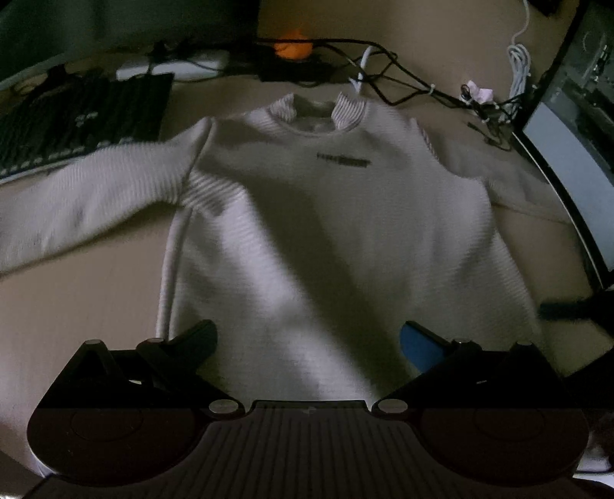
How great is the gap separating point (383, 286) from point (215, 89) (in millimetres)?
320

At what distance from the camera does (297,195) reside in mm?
221

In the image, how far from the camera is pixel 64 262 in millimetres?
166

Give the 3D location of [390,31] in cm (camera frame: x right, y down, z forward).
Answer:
(13.1, -35.4, 34.5)

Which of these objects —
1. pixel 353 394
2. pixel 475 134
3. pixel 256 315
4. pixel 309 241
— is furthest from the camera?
pixel 475 134

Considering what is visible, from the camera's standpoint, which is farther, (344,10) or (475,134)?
(475,134)

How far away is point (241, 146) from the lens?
21.4cm

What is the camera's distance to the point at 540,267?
267mm

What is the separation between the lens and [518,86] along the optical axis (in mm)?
377

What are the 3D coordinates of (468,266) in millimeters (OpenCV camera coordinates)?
(144, 11, 230)

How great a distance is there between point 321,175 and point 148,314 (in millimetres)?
175

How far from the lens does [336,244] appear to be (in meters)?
0.212

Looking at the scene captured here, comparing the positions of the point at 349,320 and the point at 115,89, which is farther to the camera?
the point at 115,89

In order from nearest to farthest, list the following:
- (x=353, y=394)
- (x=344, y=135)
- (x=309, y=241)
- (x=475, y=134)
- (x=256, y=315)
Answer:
1. (x=353, y=394)
2. (x=256, y=315)
3. (x=309, y=241)
4. (x=344, y=135)
5. (x=475, y=134)

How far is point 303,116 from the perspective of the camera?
11.19 inches

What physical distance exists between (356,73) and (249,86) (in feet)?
0.580

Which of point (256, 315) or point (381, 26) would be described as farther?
point (381, 26)

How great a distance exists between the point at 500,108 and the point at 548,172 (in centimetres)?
16.3

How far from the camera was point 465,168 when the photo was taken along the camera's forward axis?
1.055ft

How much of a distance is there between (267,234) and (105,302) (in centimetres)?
12.4

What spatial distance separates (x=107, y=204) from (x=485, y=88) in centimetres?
61.7

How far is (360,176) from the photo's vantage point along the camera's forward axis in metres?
0.255

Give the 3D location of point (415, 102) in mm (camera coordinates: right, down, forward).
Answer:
(176, -247, 403)
